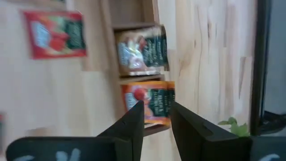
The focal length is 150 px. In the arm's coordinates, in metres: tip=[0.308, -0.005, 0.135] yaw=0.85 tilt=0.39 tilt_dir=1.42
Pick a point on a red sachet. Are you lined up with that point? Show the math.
Red sachet: at (56, 36)
Spot straight below the gripper: (126, 83)
Gap right in the picture ≈ -0.094 m
Gap up in the picture ≈ 0.068 m
Picture right, in the arm's axes = (cos(yaw), sin(yaw)) = (cos(0.85), sin(0.85)) = (0.660, 0.751)
Picture up, in the arm's axes = (-sin(yaw), cos(yaw)) = (-0.751, 0.660)
Move = gap right × picture right + gap up × picture up = -0.094 × (0.660, 0.751) + 0.068 × (-0.751, 0.660) = (-0.113, -0.026) m
Target = tip + move = (0.308, -0.005) + (-0.113, -0.026) = (0.195, -0.031) m
Distance to move = √((-0.113)² + (-0.026)²) = 0.116 m
Lined up (within 0.02 m)? 0.116 ≥ 0.02, so no
